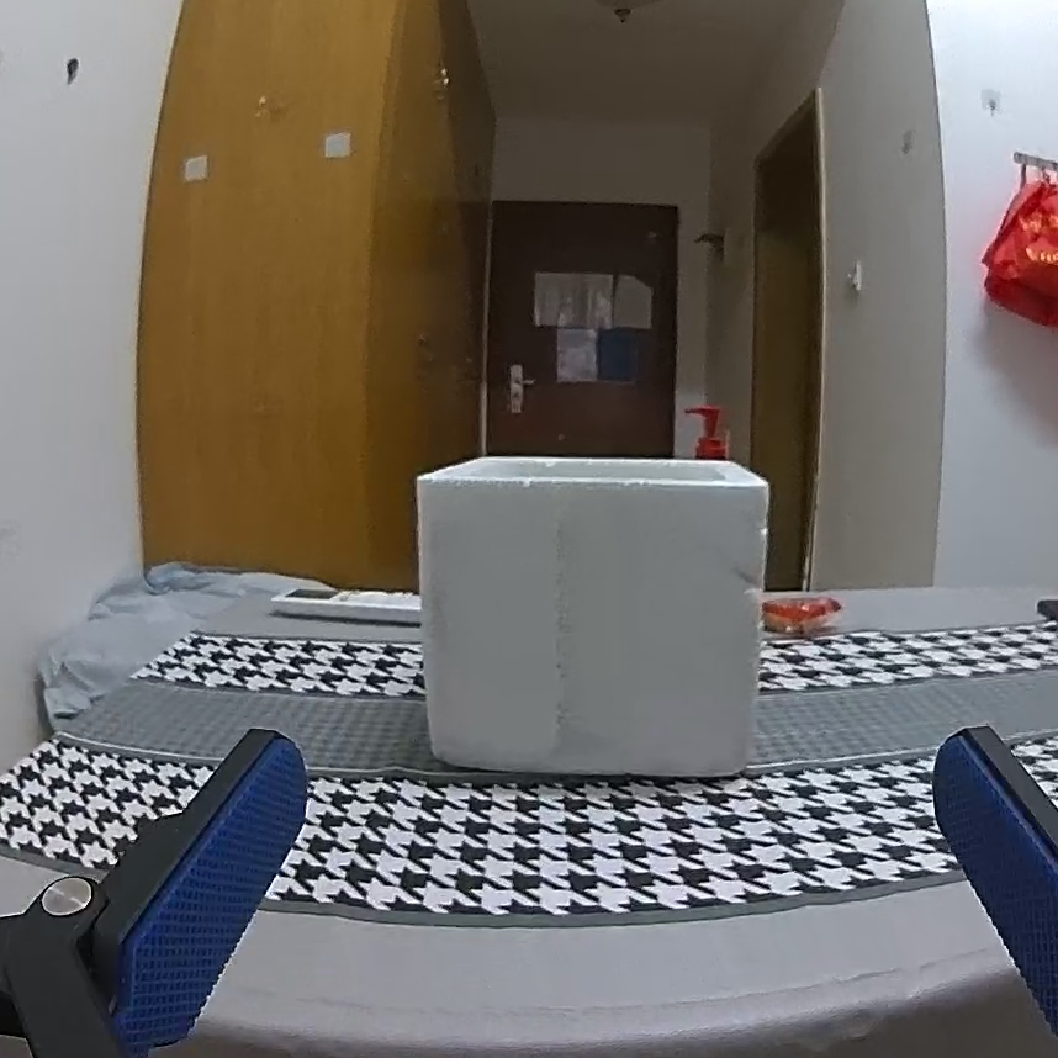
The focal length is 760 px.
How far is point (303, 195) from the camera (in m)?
1.48
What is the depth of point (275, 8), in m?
1.40
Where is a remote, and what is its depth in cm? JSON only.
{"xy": [348, 604], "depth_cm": 66.7}
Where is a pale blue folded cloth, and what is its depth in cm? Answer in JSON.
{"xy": [144, 629], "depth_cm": 126.7}
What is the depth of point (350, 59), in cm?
144.3
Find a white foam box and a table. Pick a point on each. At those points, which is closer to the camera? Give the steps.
White foam box: pixel (591, 617), depth ≈ 38.1 cm
Table: pixel (613, 962), depth ≈ 24.8 cm
Compare the depths: 24.8 < 38.1
Closer to the camera: table
